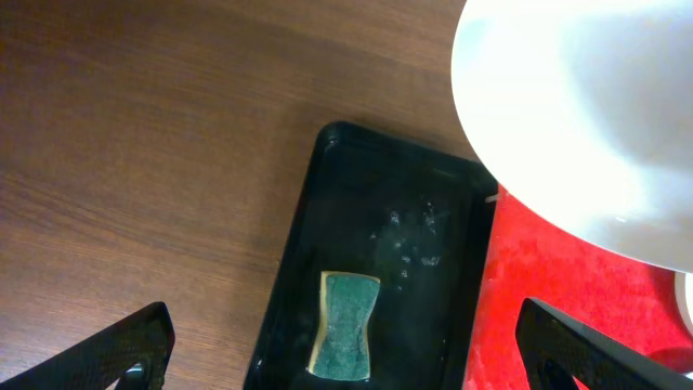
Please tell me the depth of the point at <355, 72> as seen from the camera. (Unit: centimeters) 39.7 centimeters
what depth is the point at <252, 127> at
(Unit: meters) 0.369 meters
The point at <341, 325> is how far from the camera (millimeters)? 315 millimeters
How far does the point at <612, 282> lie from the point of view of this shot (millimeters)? 390 millimeters
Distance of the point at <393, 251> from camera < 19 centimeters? No
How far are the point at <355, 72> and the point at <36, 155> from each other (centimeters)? 33.1 centimeters
